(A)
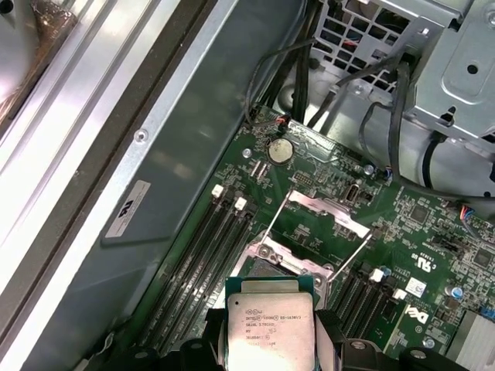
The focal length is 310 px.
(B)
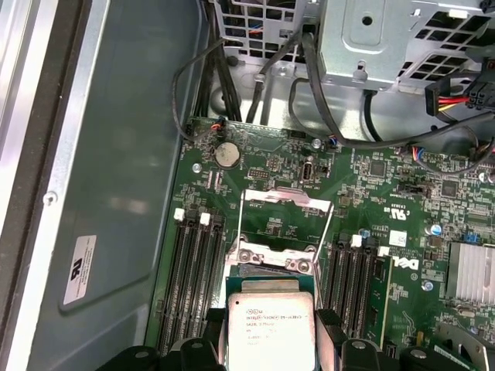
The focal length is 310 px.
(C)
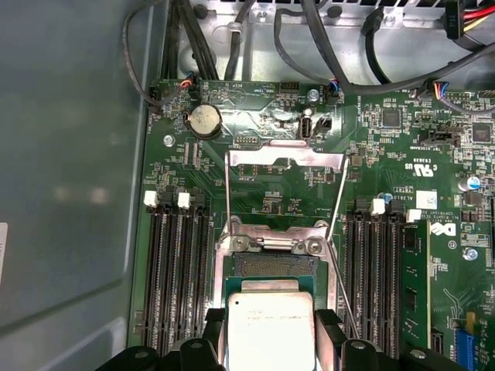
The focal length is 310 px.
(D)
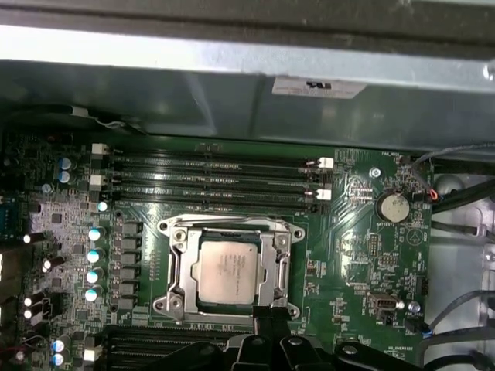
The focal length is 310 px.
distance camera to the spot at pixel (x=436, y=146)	0.198 m
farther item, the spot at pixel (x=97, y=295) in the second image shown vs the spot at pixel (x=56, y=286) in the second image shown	the spot at pixel (x=97, y=295) in the second image shown
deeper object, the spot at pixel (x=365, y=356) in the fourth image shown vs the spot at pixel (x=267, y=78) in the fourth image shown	the spot at pixel (x=365, y=356) in the fourth image shown
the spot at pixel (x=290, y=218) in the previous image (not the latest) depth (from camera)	0.196 m
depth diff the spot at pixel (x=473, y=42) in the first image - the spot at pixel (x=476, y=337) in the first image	-0.049 m
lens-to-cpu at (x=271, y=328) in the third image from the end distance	0.150 m
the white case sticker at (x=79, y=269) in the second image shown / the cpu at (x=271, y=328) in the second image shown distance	0.095 m
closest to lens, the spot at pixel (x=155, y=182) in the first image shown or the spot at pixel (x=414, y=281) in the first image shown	the spot at pixel (x=155, y=182) in the first image shown
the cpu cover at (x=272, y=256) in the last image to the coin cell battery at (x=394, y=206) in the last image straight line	0.092 m
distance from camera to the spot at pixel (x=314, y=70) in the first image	0.281 m
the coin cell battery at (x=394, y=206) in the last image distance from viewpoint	0.212 m
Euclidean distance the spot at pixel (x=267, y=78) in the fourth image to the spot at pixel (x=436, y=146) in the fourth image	0.175 m
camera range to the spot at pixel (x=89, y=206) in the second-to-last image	0.147 m
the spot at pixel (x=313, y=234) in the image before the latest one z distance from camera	0.187 m
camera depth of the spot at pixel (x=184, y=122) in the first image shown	0.145 m
